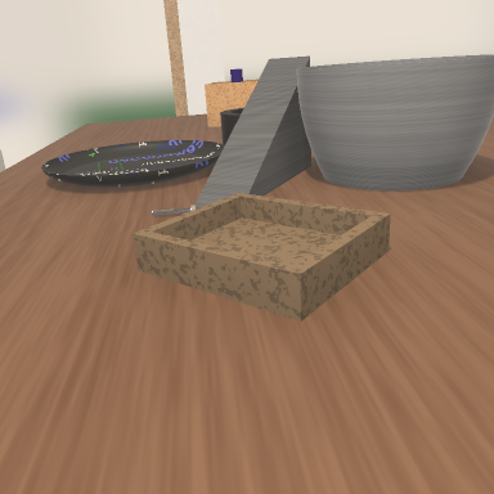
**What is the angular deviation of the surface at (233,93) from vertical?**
0°

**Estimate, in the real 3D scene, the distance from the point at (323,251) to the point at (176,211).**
7 inches

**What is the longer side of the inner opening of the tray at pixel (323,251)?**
4 inches

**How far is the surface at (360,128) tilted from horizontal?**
78°

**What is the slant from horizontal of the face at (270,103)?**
33°

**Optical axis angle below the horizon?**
21°

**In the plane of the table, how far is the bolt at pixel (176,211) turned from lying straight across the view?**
5°

